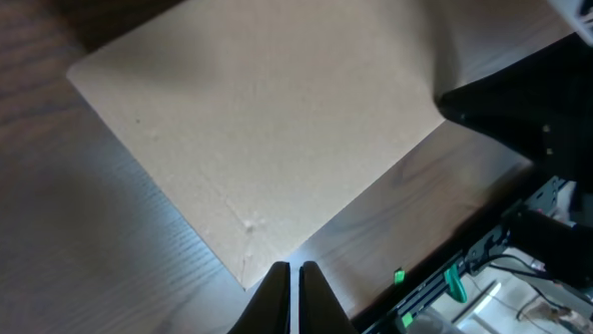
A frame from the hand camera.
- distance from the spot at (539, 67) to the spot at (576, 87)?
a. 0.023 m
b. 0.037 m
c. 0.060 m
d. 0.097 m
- a
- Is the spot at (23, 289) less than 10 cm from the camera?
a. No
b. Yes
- a
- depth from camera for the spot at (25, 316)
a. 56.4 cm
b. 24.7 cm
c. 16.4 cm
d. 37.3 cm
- b
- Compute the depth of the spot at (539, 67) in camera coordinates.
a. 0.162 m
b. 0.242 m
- a
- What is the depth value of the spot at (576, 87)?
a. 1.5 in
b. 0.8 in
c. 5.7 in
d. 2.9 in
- c
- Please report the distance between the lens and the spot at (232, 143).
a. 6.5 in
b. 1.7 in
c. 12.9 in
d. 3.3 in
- a
